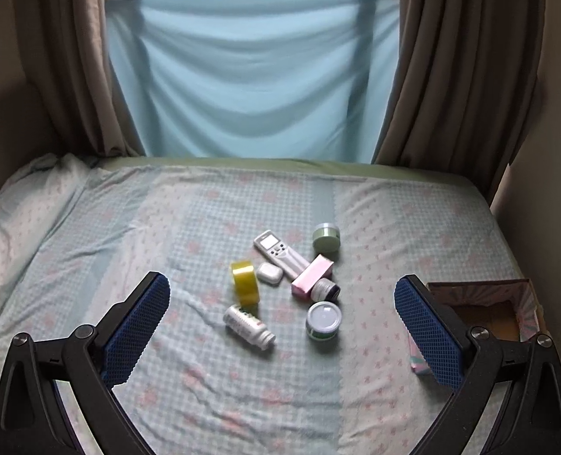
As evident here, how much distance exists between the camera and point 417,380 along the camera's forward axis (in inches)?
17.04

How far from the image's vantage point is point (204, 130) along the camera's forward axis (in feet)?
3.675

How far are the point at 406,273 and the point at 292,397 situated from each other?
0.396 meters

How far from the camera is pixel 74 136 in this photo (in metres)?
0.936

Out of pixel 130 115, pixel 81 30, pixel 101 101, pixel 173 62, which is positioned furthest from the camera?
pixel 130 115

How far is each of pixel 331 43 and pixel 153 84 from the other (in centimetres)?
77.0

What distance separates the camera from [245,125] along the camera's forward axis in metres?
1.094

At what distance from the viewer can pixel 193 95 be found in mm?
1002

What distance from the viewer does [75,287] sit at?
56.6cm

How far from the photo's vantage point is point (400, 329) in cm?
51.8

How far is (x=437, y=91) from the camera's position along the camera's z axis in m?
0.697

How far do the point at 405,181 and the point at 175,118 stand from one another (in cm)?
99.5

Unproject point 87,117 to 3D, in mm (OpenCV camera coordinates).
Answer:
(-791, -422, 817)

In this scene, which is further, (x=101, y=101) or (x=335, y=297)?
(x=101, y=101)

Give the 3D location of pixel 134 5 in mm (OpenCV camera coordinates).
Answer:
(-611, -883, 691)

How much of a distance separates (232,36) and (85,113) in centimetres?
66.8

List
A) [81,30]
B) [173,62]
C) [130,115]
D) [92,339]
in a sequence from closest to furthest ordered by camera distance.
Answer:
[92,339], [81,30], [173,62], [130,115]

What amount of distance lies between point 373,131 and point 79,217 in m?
1.189

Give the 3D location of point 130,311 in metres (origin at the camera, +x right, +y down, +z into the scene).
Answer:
(-0.056, 0.033, 0.087)

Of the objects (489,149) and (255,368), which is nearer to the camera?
(255,368)

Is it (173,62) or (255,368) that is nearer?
(255,368)

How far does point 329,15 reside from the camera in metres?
0.732

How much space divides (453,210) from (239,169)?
2.402 ft
